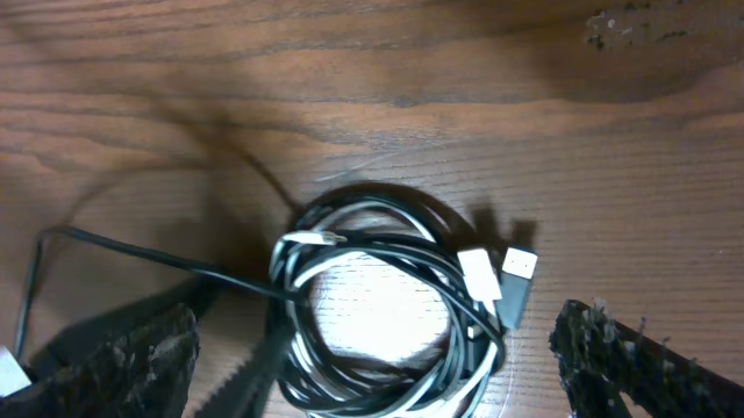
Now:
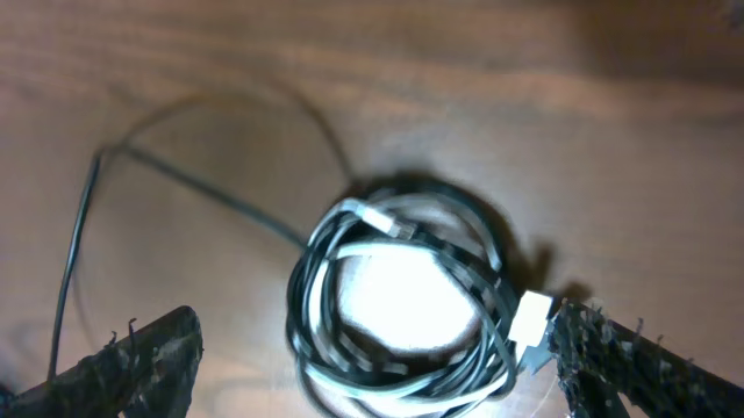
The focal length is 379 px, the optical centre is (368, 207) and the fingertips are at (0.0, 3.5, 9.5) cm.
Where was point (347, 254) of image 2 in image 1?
[305, 279]
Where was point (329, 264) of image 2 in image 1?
[293, 297]
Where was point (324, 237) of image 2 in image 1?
[280, 270]
